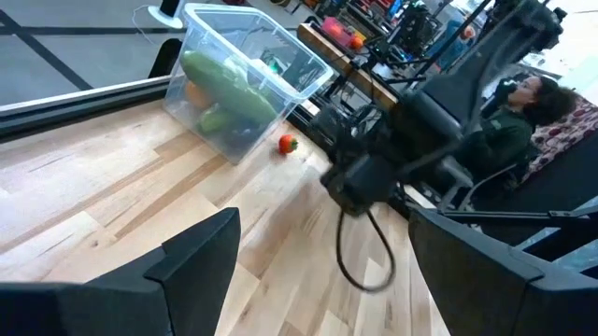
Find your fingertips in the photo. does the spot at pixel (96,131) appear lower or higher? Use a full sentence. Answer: In the photo, the spot at pixel (96,131) appears higher than the fingertips.
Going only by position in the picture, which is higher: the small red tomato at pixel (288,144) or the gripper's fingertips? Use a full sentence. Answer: In the picture, the small red tomato at pixel (288,144) appears higher than the gripper's fingertips.
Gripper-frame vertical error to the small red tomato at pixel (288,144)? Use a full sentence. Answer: In gripper coordinates, the vertical correction needed to align with the small red tomato at pixel (288,144) is 8.8 cm down.
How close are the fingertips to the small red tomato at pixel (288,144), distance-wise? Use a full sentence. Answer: Right now, the small red tomato at pixel (288,144) is 45.0 cm from the gripper tips.
